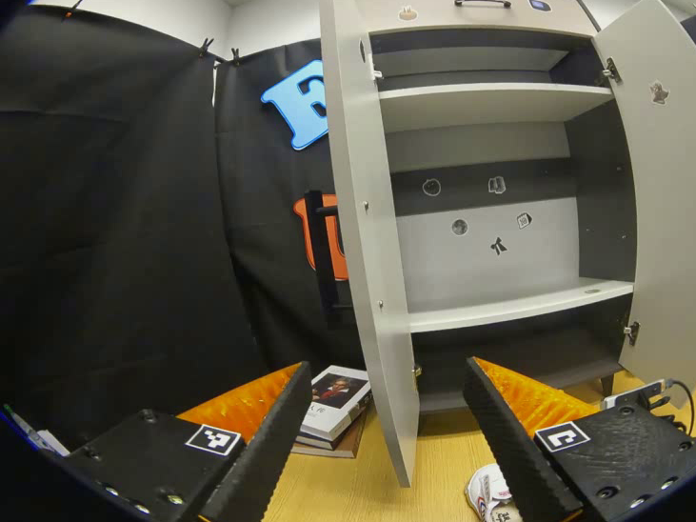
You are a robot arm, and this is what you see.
* **camera distance the surface at (586, 266) minus the surface at (244, 414):** 44.7 centimetres
* **the surface at (638, 114) z-depth:** 26.4 centimetres
* **viewer distance to the surface at (488, 286):** 65.7 centimetres
* **camera depth of the surface at (367, 191):** 27.4 centimetres
